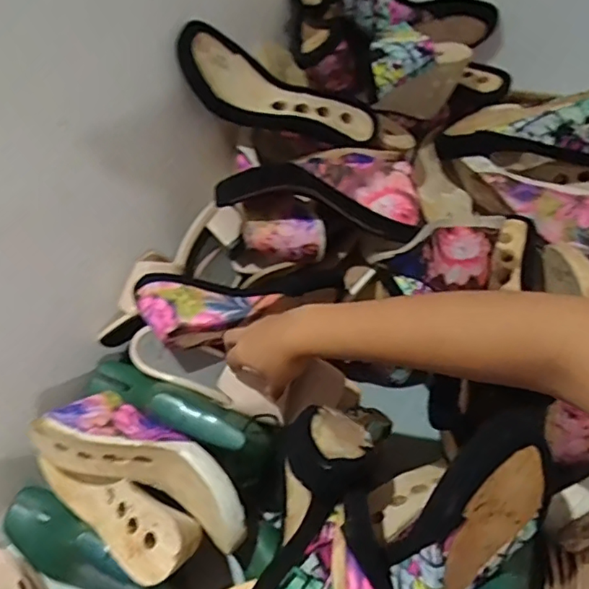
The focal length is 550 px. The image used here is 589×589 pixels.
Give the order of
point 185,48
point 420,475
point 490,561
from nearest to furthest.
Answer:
1. point 490,561
2. point 420,475
3. point 185,48

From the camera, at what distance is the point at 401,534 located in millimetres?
482

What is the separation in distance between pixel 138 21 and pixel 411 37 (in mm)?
323

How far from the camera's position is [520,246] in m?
0.585

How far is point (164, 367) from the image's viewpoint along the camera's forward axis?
622 mm

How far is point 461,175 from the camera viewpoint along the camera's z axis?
2.377 ft

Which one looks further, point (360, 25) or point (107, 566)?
point (360, 25)

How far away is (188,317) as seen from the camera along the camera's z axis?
1.876 feet

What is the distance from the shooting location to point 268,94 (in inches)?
25.95

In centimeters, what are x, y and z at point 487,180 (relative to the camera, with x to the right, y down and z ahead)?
(23.3, -13.7, 66.1)

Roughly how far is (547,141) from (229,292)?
0.409 meters

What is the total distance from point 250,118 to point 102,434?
393 mm

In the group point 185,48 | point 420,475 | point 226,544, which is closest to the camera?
point 226,544

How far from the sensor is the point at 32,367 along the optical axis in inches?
23.57

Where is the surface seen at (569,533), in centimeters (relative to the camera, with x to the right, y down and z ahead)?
(22.9, 19.9, 45.6)

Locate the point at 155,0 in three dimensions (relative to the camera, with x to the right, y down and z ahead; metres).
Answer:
(-0.161, -0.341, 0.635)

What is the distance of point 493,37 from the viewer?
79.5 centimetres

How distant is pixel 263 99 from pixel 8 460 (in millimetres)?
503

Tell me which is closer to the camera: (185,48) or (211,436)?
(211,436)

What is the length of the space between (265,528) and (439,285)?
303mm

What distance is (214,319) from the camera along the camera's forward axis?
577mm

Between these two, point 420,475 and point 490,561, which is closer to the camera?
point 490,561

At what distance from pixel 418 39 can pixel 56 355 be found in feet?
1.836
